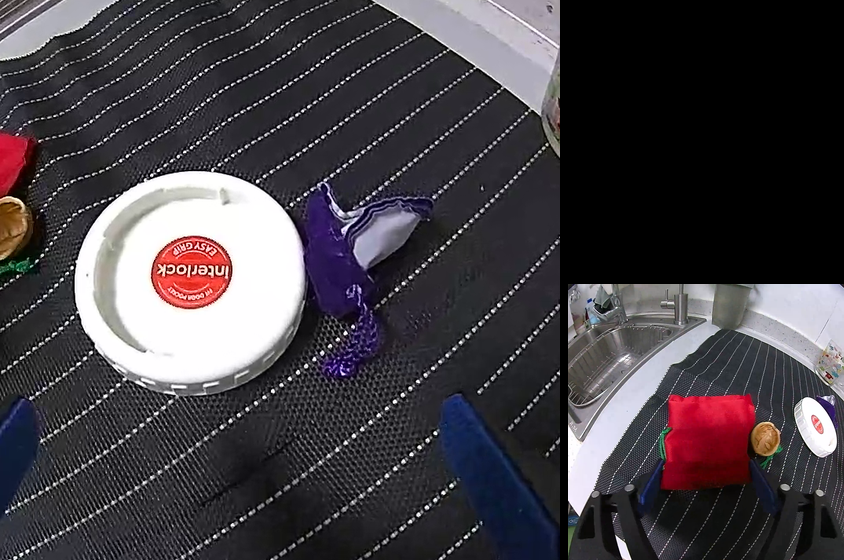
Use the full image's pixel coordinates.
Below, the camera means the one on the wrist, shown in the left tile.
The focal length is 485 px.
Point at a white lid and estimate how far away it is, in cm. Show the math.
Location: (191, 277)
Opposite edges: (76, 283), (305, 283)
Size in pixels = 305 − 76 = 229 px
Actual size ≈ 9.2 cm
Depth = focal length × actual size ÷ size in pixels = 485 × 9.2 ÷ 229 = 19.5 cm
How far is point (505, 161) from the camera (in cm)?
20.9
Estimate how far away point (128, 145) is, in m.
0.249
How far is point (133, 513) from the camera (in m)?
0.172
